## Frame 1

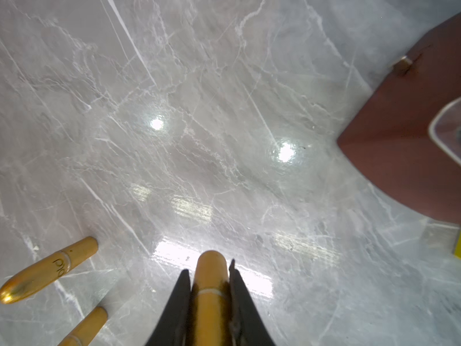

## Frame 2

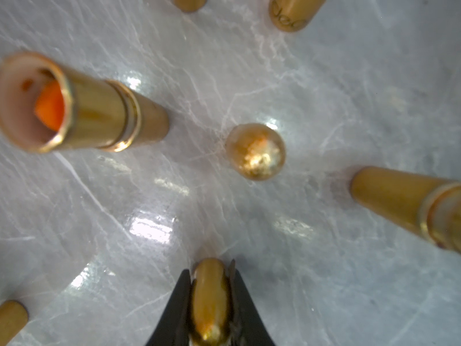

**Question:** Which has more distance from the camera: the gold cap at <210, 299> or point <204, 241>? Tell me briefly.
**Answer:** Farther: point <204, 241>

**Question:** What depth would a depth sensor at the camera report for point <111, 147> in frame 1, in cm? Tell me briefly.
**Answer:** Estimated at 17.4 centimeters.

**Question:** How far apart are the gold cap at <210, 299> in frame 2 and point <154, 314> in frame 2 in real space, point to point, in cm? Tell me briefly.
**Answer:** They're about 5.0 centimeters apart.

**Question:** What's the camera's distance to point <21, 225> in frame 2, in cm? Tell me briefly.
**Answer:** Looks like 9.3 centimeters.

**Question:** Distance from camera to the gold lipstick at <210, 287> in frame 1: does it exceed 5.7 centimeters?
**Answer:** Yes.

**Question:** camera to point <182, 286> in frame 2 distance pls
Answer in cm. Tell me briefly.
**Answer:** Maybe 8.0 centimeters.

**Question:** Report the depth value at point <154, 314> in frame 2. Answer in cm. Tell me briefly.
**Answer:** Point <154, 314> in frame 2 sits about 10.5 centimeters away.

